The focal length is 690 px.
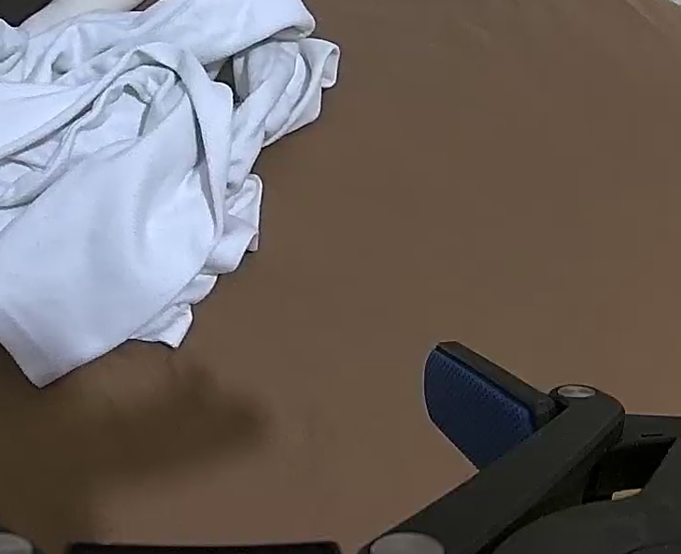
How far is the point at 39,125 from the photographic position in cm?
28.4

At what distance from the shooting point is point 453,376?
0.410ft

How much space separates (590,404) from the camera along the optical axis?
9.6 centimetres

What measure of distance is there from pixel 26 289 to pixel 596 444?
9.27 inches

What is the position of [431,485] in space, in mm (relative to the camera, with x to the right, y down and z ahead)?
(35, 77, 252)

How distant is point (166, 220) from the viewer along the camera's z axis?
0.922 ft

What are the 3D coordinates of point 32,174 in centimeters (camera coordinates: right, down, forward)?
(-13.3, -4.3, 28.0)

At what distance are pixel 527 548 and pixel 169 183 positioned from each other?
0.25m

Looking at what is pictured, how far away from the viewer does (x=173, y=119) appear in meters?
0.30

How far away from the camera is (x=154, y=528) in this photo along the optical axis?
0.24 m

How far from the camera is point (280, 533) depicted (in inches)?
9.42

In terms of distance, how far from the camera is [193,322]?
0.978ft

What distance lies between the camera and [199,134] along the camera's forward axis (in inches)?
11.78

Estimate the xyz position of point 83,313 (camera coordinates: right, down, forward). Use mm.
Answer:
(-101, 16, 267)
